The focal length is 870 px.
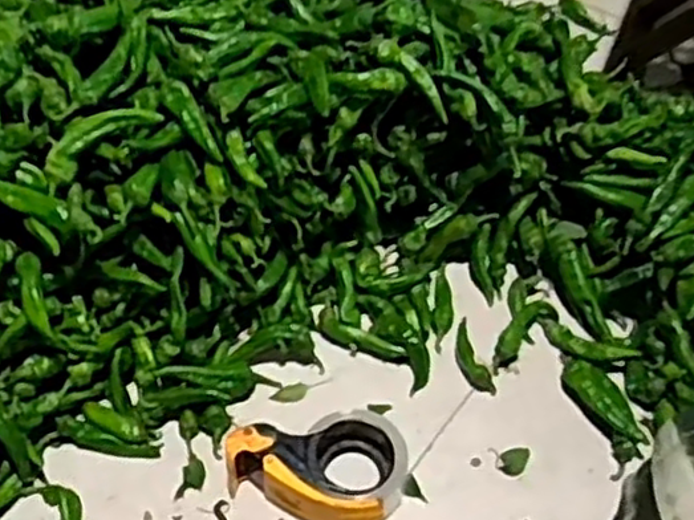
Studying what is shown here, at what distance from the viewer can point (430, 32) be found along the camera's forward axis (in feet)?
3.074

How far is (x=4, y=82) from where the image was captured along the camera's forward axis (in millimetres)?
877

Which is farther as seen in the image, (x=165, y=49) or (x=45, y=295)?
(x=165, y=49)

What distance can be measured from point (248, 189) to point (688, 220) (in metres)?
0.442

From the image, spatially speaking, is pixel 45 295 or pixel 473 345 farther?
pixel 473 345

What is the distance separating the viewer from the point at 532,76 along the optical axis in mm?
918

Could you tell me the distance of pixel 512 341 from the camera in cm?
93.1

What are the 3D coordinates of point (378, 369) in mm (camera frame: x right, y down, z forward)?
(33, 121, 937)

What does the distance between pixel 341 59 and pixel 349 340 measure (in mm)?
294

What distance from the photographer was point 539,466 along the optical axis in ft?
2.851

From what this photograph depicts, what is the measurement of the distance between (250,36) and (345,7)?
0.363 feet

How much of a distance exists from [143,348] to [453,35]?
456 mm

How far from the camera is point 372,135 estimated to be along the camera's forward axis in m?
0.943

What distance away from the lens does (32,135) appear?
891 millimetres

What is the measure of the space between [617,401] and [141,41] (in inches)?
24.27

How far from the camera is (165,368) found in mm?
891

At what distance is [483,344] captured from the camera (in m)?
0.944

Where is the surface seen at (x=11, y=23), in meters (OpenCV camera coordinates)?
(-0.342, -0.237, 0.901)

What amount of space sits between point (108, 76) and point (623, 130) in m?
0.522

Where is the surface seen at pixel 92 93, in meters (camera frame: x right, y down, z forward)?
(-0.254, -0.162, 0.877)
